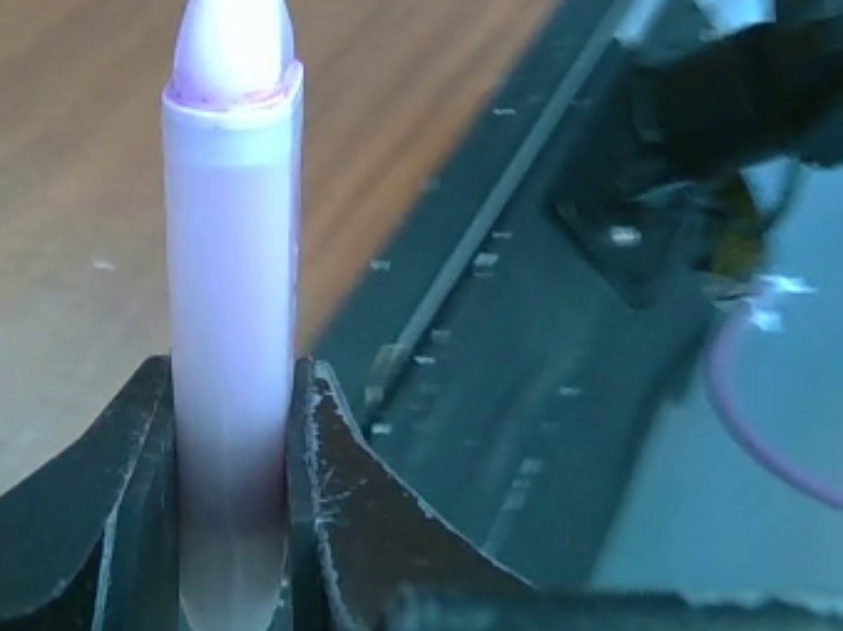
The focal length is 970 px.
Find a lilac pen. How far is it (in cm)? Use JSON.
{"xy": [232, 100], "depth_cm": 9.6}
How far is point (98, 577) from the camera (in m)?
0.07
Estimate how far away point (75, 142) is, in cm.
30.2
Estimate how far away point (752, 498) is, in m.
0.45
